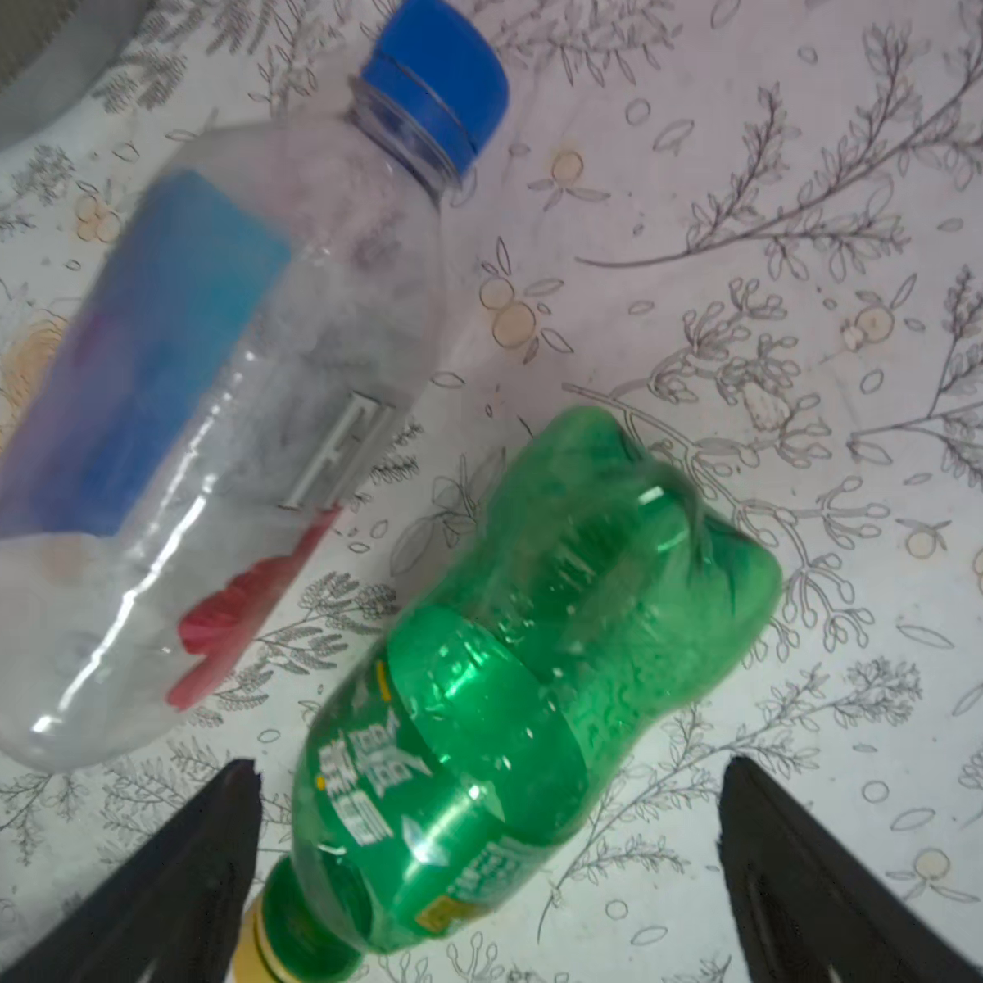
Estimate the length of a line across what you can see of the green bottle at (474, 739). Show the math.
Physical size ≈ 5.4 cm
Edge pixels: (368, 652), (580, 827)
Size in the image = √((580 - 368)² + (827 - 652)²) = 275 px
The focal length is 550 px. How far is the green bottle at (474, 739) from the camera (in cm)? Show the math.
Depth = focal length · physical size / size in the image = 550 · 5.4 / 275 = 10.8 cm
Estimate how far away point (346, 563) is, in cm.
17.3
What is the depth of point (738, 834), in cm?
9.0
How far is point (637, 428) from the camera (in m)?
0.156
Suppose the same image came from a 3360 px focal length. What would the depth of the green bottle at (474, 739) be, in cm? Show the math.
Depth = focal length · physical size / size in the image = 3360 · 5.4 / 275 = 66.0 cm
